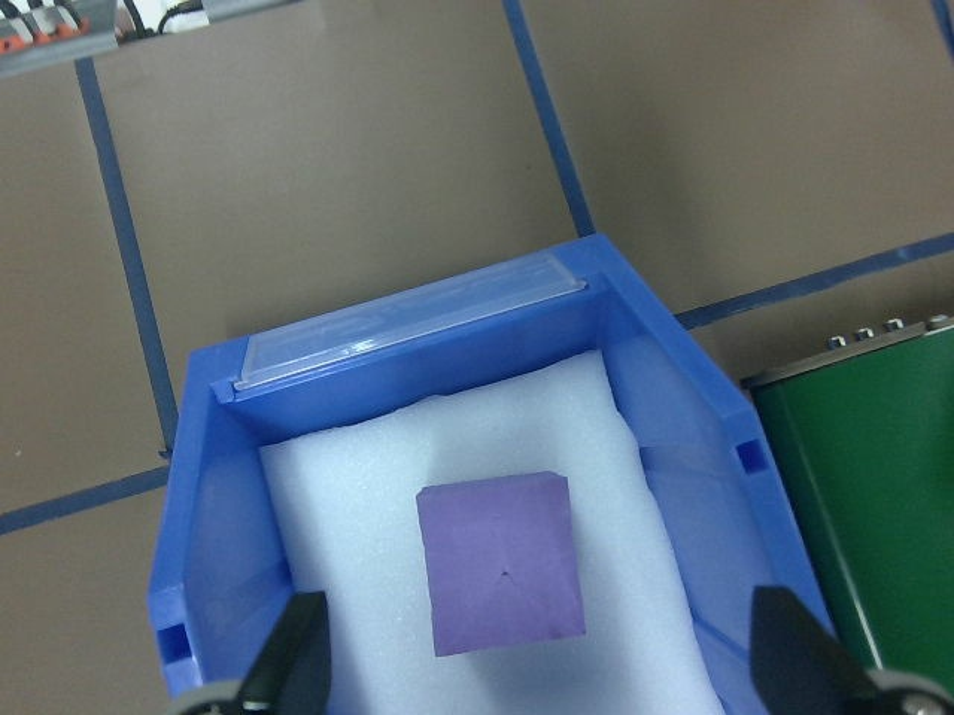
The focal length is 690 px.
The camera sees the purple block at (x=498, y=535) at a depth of 25.9 centimetres.
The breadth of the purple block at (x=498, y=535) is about 5.5 centimetres.
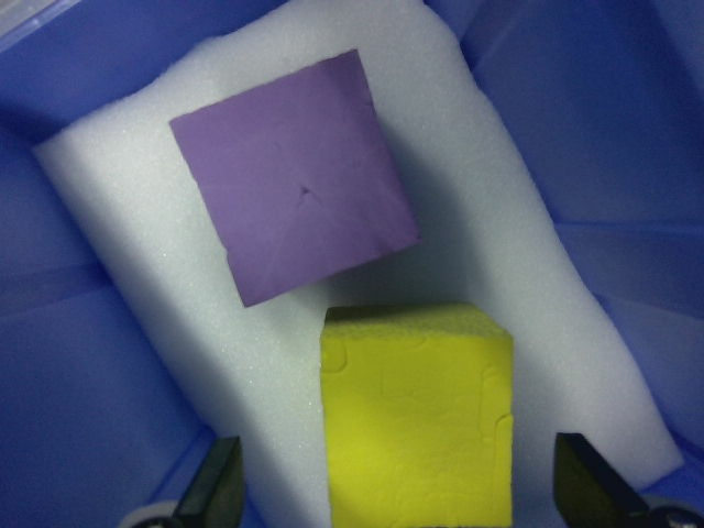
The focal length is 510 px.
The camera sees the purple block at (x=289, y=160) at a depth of 14.8 centimetres.
